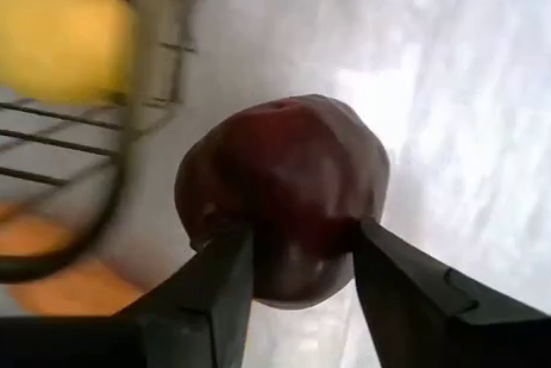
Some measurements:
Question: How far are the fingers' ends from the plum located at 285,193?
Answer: 2.0 centimetres.

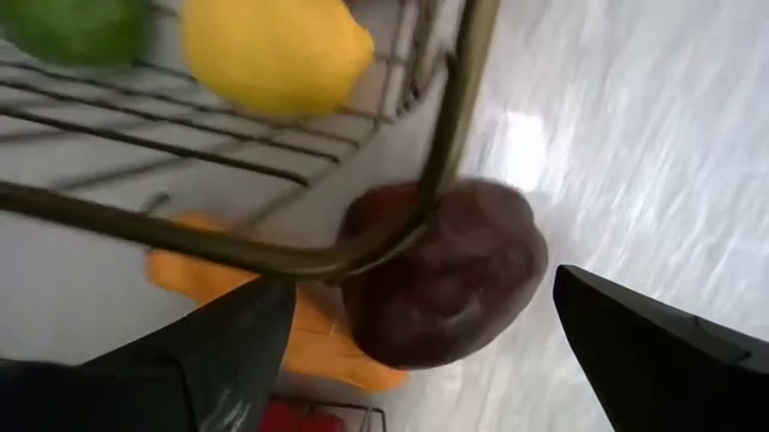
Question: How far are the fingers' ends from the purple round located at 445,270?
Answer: 1.2 centimetres.

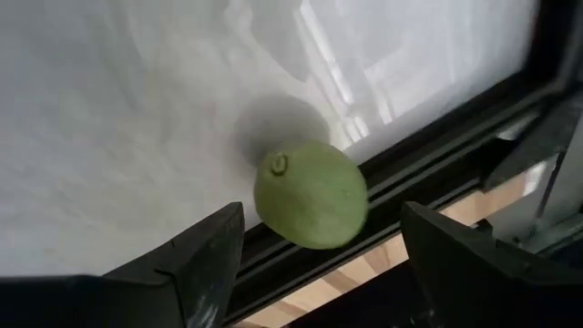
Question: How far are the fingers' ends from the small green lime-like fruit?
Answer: 1.4 centimetres.

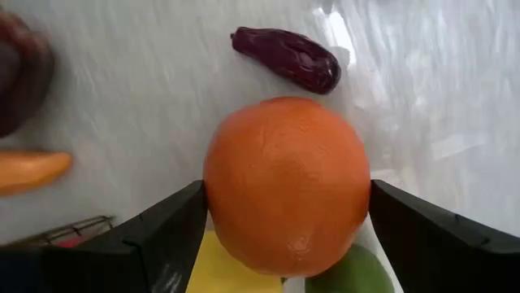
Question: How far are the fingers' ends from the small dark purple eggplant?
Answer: 6.0 centimetres.

